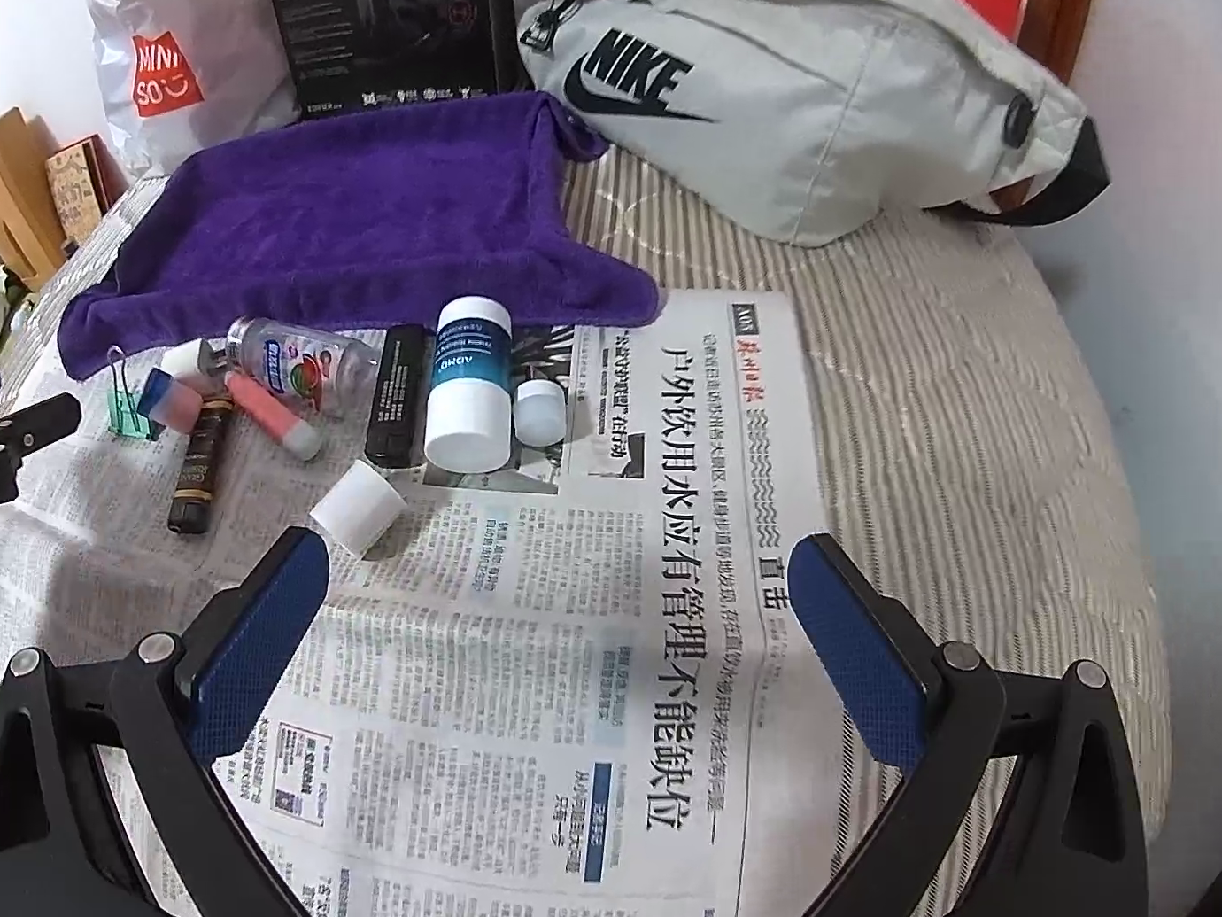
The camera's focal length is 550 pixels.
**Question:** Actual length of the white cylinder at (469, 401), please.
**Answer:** Around 8.1 cm, longest side.

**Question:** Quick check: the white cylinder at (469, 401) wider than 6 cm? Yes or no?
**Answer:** No.

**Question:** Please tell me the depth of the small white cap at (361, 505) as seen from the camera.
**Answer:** Somewhere near 20.0 cm.

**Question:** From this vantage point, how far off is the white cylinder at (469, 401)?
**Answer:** Approximately 21.9 cm.

